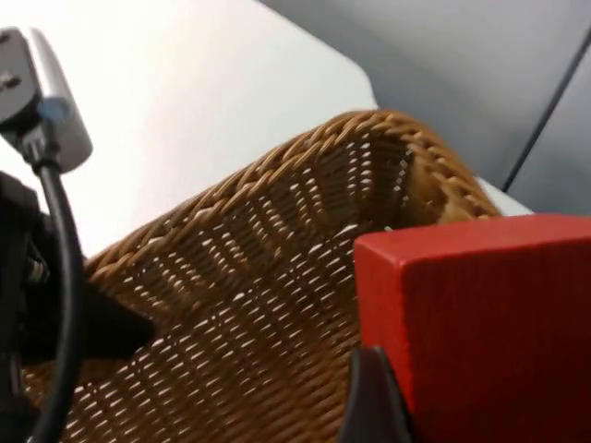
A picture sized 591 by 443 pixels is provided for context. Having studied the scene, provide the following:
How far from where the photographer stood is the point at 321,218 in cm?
33.0

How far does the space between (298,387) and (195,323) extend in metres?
0.075

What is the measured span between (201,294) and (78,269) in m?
0.099

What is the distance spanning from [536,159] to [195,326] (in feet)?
1.044

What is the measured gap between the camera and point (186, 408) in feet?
1.111

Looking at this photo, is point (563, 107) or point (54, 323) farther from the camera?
point (563, 107)

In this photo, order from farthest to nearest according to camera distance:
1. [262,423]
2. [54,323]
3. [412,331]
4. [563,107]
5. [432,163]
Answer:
1. [563,107]
2. [262,423]
3. [432,163]
4. [54,323]
5. [412,331]

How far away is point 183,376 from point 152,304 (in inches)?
2.13

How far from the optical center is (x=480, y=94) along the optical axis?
18.75 inches

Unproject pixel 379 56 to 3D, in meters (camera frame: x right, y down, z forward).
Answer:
(0.081, -0.171, 0.535)

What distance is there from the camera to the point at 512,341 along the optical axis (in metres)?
0.092

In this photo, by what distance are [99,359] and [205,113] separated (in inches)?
11.08

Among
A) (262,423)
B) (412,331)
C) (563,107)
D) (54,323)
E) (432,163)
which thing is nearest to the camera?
(412,331)

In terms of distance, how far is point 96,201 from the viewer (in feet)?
1.495

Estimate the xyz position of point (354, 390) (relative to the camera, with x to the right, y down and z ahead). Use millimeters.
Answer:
(10, 27, 98)

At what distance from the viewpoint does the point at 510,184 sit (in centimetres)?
50.8

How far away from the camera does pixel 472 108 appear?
0.493 meters

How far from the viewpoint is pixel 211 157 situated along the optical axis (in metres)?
0.478

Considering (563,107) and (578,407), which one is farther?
(563,107)

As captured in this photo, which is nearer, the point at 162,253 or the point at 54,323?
the point at 54,323

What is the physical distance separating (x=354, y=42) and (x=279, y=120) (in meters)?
0.122

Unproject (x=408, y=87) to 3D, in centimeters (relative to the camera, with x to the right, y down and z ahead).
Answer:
(10.8, -14.2, 53.3)

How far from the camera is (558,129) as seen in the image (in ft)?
1.438
